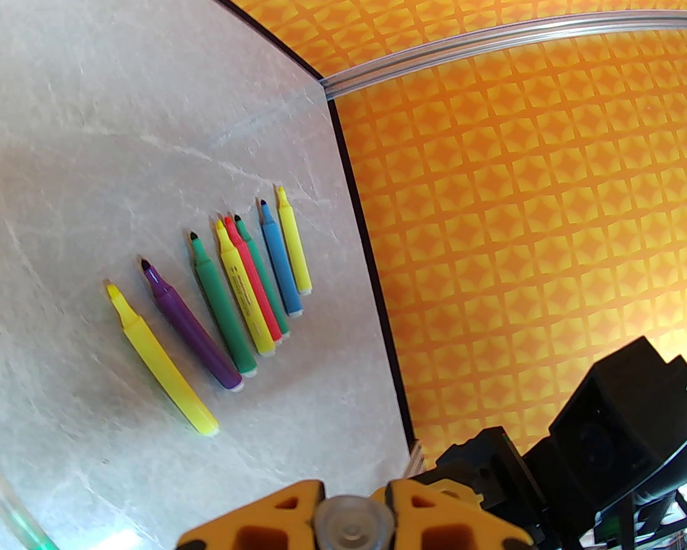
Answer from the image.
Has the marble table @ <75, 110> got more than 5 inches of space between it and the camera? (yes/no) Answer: yes
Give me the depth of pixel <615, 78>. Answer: approx. 23.1 inches
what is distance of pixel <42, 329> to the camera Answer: approx. 6.7 inches
